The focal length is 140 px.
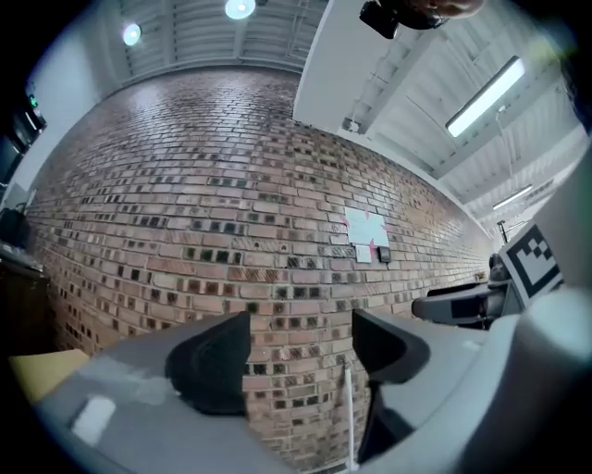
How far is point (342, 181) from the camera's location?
2.665 feet

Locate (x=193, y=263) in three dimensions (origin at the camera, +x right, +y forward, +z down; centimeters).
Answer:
(-40.7, 45.9, 8.3)

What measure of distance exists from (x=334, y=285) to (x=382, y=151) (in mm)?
1456

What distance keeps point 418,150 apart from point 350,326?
2.26 meters

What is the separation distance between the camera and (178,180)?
1.762 feet

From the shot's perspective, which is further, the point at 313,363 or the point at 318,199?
the point at 318,199

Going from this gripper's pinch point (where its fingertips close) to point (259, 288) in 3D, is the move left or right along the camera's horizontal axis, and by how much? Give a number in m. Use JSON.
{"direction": "left", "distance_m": 0.160}

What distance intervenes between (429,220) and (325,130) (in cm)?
123.8

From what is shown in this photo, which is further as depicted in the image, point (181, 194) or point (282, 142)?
point (282, 142)

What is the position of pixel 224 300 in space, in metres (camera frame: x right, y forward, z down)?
(-0.275, 0.451, 0.213)

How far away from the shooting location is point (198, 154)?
0.61m

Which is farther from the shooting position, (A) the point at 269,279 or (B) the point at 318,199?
(B) the point at 318,199

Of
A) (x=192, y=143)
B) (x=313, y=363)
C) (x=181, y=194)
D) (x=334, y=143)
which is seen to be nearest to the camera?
(x=313, y=363)

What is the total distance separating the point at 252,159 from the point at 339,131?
0.91m

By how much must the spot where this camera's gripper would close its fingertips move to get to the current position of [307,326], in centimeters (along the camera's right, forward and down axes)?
(2.1, 38.8, 27.7)

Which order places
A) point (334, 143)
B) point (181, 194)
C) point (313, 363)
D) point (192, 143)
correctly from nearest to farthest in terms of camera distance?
1. point (313, 363)
2. point (181, 194)
3. point (192, 143)
4. point (334, 143)

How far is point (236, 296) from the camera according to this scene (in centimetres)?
46.7

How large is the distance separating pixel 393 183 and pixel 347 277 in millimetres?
950

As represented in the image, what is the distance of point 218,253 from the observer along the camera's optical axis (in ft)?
1.64

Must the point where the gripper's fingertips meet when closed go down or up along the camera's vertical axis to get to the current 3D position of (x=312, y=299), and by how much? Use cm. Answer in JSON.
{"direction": "down", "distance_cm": 17.9}

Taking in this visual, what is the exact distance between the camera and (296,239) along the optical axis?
60.5cm

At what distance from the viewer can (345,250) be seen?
65.4cm

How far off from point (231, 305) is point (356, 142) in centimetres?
151.1

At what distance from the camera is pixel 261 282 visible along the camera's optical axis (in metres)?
0.51

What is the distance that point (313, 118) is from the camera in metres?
0.92

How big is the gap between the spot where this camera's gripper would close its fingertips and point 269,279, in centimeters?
43.9

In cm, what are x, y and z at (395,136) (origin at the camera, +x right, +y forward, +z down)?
(115.3, 126.0, -127.6)
